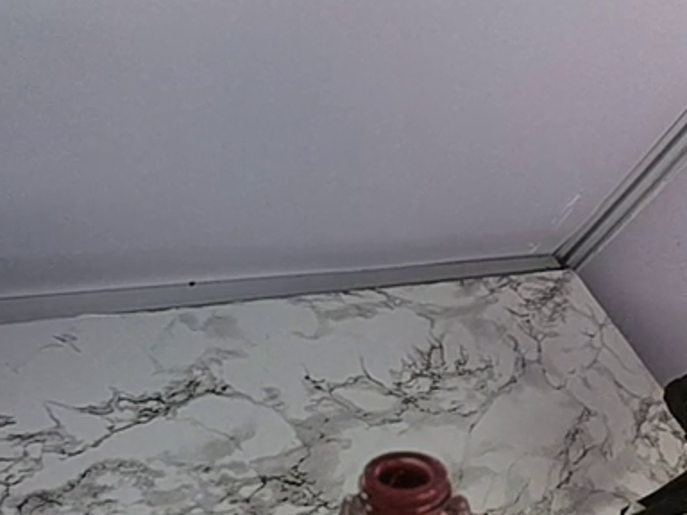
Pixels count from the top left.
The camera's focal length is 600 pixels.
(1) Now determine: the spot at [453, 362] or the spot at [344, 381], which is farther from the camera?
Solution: the spot at [453, 362]
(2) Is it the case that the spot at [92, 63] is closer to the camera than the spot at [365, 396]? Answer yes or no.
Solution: yes
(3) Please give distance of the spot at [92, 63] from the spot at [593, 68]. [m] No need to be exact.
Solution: 0.42 meters
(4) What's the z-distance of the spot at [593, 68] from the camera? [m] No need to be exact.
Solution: 0.49 meters
